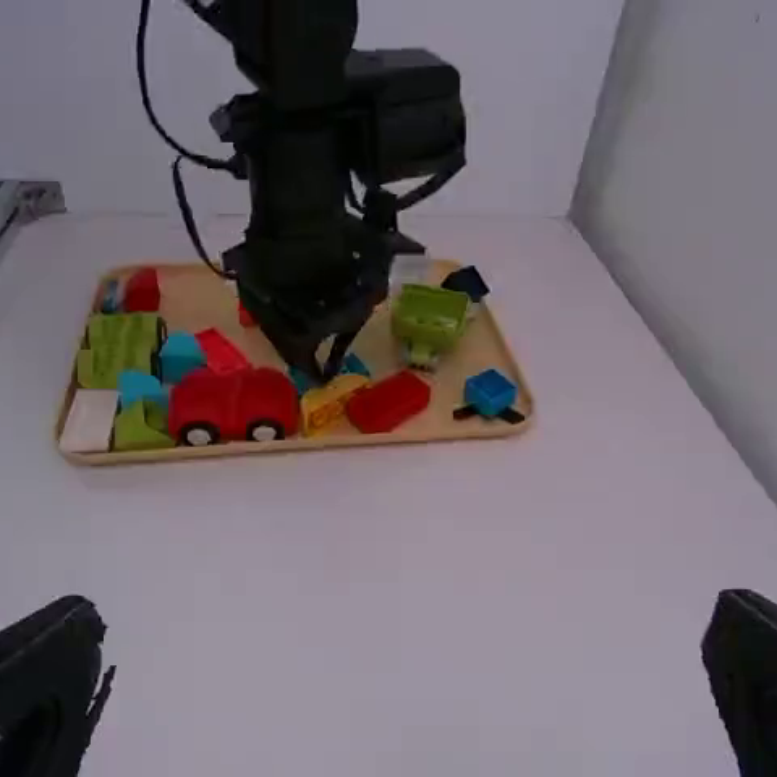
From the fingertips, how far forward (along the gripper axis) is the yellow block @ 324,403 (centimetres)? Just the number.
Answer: 36.4
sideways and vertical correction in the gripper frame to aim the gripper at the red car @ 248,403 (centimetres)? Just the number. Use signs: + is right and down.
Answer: [-11.9, 14.0]
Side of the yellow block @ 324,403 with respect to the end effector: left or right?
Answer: left
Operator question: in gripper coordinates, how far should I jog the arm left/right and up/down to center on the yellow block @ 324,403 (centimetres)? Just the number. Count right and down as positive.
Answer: [-6.3, 14.4]
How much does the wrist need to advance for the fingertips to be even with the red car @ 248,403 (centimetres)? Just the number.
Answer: 35.6
